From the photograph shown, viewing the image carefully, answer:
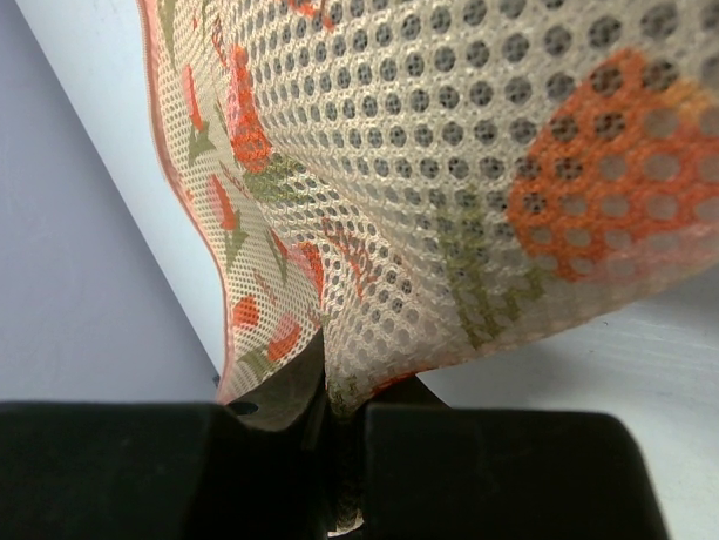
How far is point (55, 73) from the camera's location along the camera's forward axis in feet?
1.74

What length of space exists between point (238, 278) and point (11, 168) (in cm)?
53.9

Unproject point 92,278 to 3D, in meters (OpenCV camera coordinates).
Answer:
(-0.356, 0.012, 0.618)

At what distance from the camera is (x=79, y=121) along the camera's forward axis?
1.927ft

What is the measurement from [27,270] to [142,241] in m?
0.14

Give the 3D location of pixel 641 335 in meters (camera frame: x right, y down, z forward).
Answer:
(0.077, 0.018, 0.123)

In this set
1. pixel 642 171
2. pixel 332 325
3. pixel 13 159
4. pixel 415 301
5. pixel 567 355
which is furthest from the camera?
pixel 13 159

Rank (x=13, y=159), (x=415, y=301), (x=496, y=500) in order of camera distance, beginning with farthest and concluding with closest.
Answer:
(x=13, y=159), (x=415, y=301), (x=496, y=500)

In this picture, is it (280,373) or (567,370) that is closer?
(280,373)

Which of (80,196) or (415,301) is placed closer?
(415,301)

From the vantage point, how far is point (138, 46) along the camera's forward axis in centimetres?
29.7

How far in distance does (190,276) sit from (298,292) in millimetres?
390

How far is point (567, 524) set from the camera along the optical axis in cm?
2.9

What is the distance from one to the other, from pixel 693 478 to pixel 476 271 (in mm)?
120

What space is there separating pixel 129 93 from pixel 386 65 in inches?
14.51

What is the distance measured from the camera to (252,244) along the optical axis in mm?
163

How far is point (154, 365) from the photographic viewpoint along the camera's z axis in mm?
677

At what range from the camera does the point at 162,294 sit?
671mm

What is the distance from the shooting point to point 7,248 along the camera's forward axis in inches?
22.19

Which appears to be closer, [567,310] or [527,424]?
[527,424]

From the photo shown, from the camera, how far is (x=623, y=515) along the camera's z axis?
0.03 m

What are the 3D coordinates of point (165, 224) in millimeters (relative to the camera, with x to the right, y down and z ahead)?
(-197, -46, 473)
